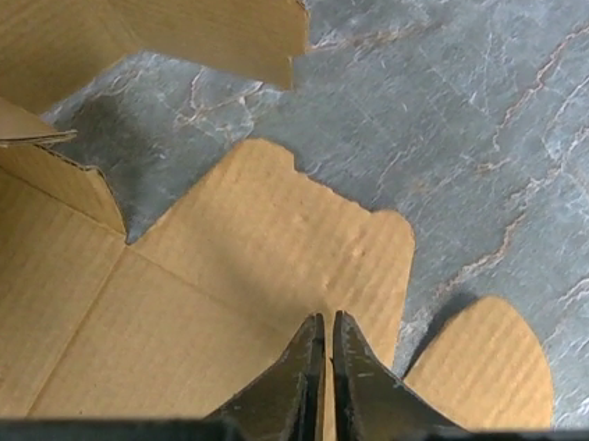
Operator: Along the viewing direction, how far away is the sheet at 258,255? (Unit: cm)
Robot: 16.2
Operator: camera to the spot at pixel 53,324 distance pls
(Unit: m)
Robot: 0.159
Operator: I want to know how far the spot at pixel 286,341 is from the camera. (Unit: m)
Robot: 0.156
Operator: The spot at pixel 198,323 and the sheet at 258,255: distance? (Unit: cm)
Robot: 2.6
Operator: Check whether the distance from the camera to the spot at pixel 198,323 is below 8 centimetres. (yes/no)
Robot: No
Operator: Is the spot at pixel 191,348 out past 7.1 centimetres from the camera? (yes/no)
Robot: Yes
